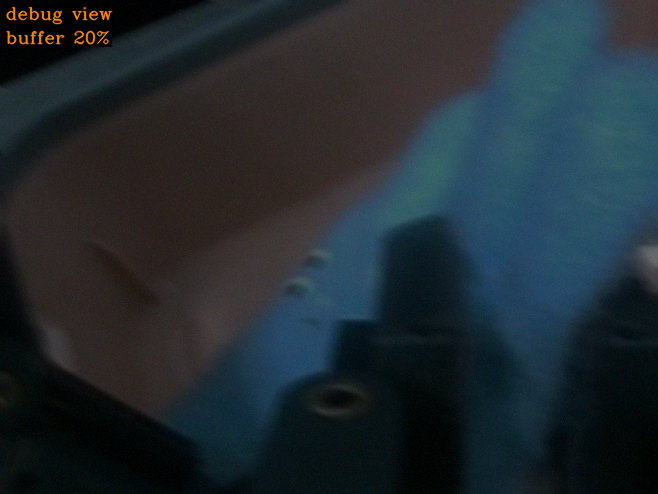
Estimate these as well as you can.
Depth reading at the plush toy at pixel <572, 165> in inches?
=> It's 3.4 inches away.
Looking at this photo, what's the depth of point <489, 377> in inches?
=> Point <489, 377> sits about 3.4 inches away.
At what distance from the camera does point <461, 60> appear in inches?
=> That's 11.3 inches.
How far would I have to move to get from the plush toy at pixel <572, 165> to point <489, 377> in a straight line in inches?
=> I'd say 1.0 inches.
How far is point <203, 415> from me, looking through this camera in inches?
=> Point <203, 415> sits about 4.8 inches away.
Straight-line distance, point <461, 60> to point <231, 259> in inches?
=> Roughly 4.7 inches in a straight line.
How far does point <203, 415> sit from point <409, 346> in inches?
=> The distance is about 2.3 inches.
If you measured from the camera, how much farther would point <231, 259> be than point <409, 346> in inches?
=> 9.2 inches more distance.
